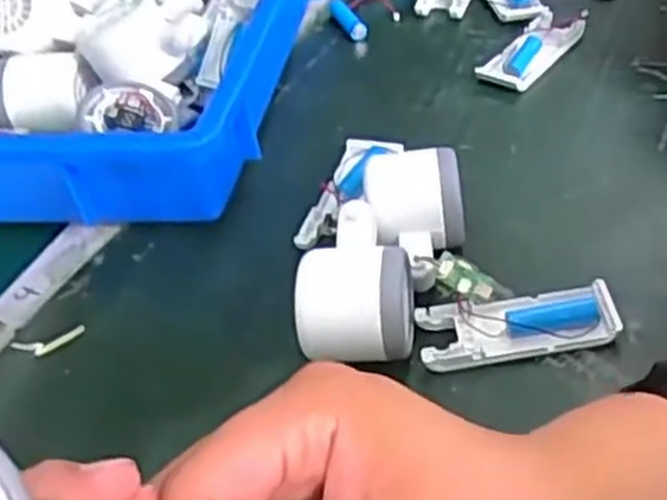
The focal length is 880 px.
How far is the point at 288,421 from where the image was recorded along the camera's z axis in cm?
25.5

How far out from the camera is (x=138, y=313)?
0.521 m

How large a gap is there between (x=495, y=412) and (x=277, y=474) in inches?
8.21

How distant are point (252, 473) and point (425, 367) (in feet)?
0.697

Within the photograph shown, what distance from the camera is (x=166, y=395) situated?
47.8 cm

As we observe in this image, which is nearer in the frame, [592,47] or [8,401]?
[8,401]

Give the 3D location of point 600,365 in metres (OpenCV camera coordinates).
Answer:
(0.137, 0.060, 0.437)

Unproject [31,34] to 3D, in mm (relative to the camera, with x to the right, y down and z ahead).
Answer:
(-202, -146, 633)

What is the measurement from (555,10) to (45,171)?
0.412 metres

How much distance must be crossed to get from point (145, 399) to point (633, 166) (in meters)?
0.332

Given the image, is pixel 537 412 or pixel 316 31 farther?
pixel 316 31

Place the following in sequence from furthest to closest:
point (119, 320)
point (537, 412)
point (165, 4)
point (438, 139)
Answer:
point (165, 4) > point (438, 139) > point (119, 320) > point (537, 412)

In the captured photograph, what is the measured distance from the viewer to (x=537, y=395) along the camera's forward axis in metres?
0.435

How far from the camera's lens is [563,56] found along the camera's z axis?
66.0 cm

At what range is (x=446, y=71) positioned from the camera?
66.1 cm

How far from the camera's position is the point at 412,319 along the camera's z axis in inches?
18.56

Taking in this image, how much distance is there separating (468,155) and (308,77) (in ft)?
0.517

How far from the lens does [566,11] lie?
696mm

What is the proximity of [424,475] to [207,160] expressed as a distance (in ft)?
1.025

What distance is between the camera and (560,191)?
546mm

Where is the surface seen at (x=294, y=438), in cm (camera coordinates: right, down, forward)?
(-1.0, 5.3, 25.1)

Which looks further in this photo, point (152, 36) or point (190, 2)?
point (190, 2)

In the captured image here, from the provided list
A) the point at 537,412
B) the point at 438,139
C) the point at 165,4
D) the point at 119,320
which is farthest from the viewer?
the point at 165,4
